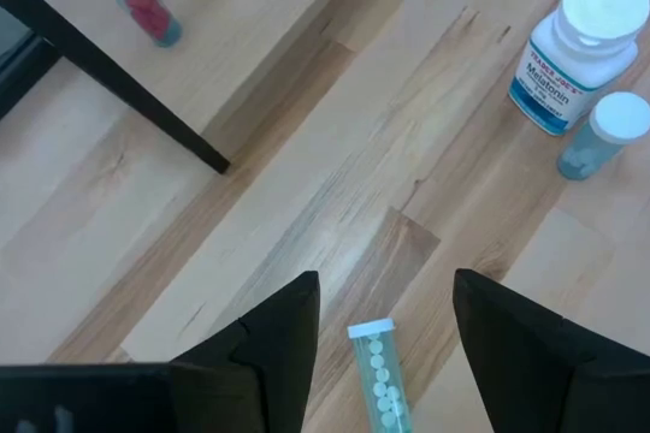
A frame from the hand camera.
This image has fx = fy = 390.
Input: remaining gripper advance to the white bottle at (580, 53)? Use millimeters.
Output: around 114 mm
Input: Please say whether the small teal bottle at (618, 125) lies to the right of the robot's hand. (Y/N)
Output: Y
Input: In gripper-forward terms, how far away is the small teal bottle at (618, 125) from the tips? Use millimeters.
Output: around 100 mm
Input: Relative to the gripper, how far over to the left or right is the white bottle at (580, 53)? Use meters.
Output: 0.105 m to the right
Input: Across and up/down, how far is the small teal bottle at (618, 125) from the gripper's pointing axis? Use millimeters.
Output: 122 mm to the right, 34 mm up
